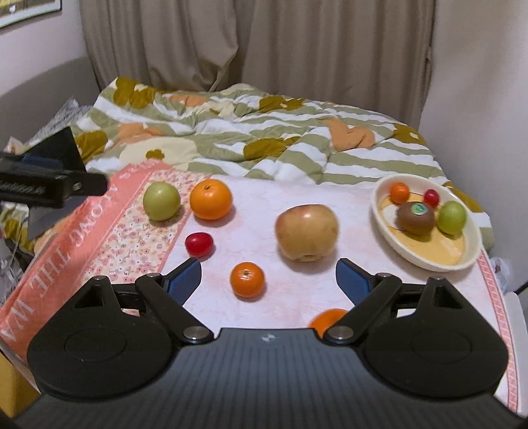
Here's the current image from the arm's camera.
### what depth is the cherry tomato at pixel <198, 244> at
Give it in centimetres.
Seen from the camera, the cherry tomato at pixel <198, 244> lies at a depth of 27.9 cm.

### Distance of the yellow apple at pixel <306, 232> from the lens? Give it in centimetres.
The estimated depth of the yellow apple at pixel <306, 232> from the camera is 25.1 cm.

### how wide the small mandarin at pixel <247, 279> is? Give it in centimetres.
The span of the small mandarin at pixel <247, 279> from edge to edge is 3.7 cm.

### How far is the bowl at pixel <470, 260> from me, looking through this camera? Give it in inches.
From where the picture was taken, the bowl at pixel <470, 260> is about 9.6 in away.

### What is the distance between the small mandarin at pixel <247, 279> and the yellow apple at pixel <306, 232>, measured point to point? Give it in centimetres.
Between the small mandarin at pixel <247, 279> and the yellow apple at pixel <306, 232>, the distance is 7.7 cm.

